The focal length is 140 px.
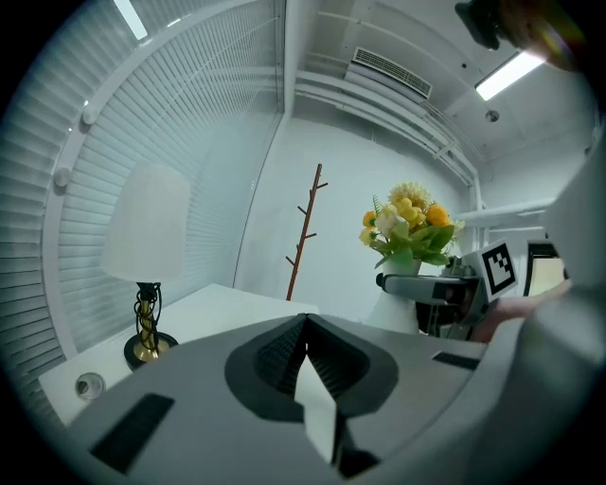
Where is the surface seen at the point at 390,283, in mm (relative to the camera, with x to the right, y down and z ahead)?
(120, 58, 177)

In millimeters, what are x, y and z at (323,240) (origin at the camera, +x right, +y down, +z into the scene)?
(204, -19, 1514)

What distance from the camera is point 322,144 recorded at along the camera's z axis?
1.541m

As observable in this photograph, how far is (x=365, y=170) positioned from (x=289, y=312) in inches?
69.24

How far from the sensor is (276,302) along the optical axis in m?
0.706

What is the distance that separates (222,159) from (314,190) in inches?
27.00

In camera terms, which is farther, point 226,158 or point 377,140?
point 377,140

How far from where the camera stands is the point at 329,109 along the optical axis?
5.188 ft

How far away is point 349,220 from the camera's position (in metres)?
1.551

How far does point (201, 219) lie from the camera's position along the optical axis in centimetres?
54.6

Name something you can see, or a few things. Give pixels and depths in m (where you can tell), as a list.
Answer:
- bare coat stand (305, 227): 1.075 m
- flowers (408, 227)

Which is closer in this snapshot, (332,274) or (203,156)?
(203,156)

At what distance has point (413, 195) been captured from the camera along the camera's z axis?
0.587 feet

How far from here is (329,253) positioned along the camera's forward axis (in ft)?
4.988

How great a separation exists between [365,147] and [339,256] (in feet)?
4.822

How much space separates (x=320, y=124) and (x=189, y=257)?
203.1cm

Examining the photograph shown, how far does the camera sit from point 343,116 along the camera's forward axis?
1594mm

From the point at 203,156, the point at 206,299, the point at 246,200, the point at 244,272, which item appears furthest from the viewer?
the point at 244,272
